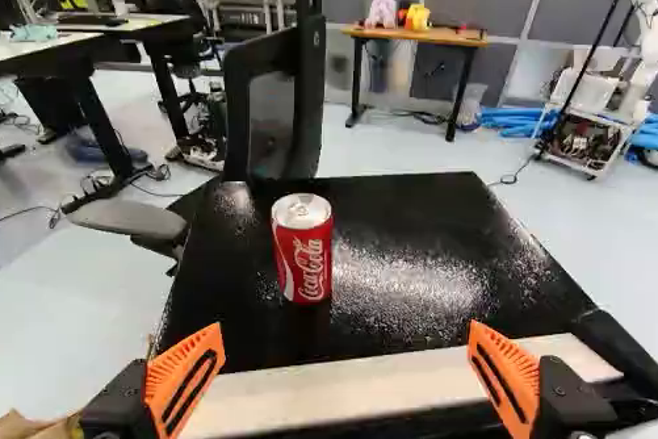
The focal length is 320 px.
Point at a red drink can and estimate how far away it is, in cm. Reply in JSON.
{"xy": [301, 216], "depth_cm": 28.2}
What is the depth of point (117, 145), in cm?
178.9
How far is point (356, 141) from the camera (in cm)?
261.8
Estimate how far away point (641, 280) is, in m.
1.530
